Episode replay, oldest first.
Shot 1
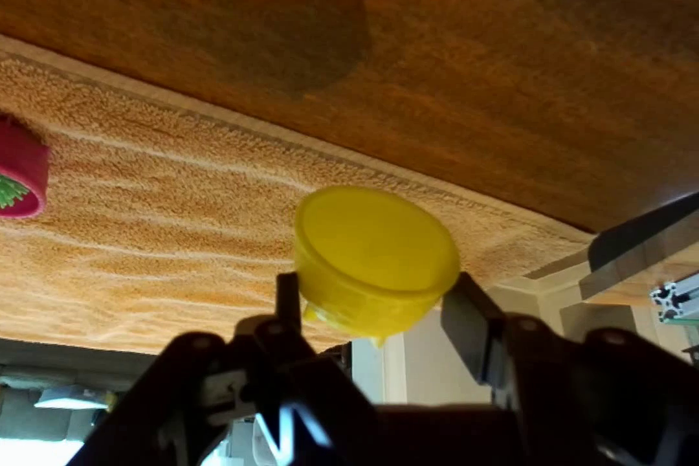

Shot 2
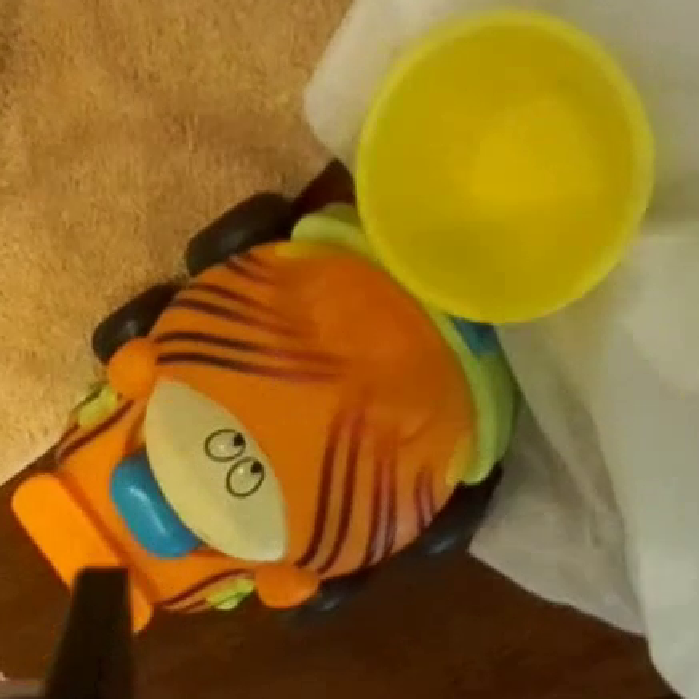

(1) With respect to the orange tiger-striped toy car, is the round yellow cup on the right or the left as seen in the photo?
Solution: right
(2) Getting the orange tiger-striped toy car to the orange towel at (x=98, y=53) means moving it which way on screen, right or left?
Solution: left
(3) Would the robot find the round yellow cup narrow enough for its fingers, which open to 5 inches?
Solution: Yes
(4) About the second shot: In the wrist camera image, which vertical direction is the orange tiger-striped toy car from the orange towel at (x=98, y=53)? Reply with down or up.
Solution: down
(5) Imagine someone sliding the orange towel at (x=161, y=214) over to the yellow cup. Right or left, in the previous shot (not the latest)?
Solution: right
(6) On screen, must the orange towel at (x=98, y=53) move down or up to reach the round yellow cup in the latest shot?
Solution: down
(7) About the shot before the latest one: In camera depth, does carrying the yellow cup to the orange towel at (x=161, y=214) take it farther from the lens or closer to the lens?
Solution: farther
